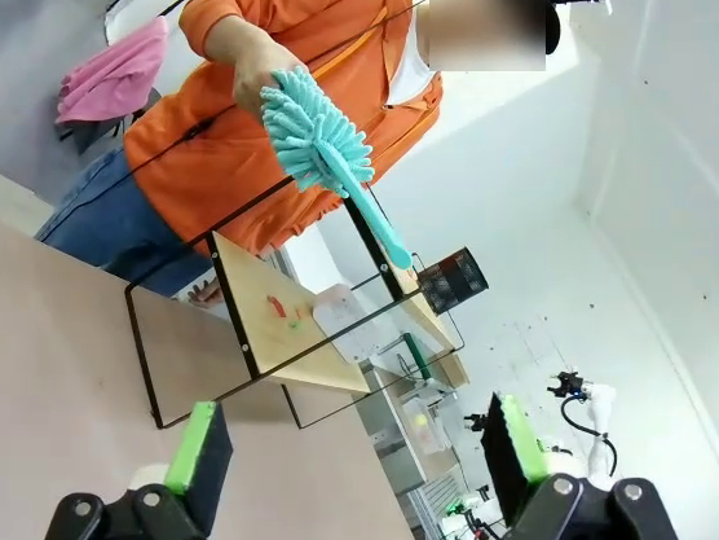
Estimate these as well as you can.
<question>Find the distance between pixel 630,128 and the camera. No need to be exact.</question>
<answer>That's 2.3 m.</answer>
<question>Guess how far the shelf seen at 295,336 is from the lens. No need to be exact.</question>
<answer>0.6 m.</answer>
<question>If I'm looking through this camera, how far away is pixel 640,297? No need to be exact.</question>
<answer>3.3 m from the camera.</answer>
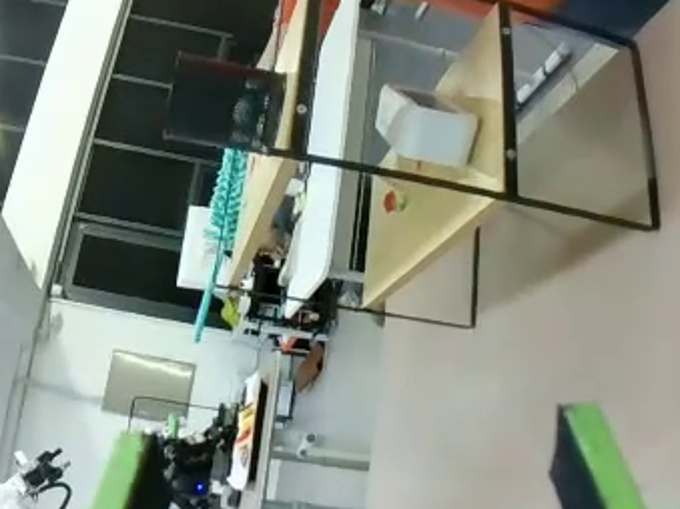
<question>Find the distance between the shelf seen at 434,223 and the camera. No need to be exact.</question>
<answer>That's 0.7 m.</answer>
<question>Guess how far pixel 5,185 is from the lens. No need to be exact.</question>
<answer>4.4 m.</answer>
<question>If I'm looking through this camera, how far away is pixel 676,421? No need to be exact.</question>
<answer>0.5 m from the camera.</answer>
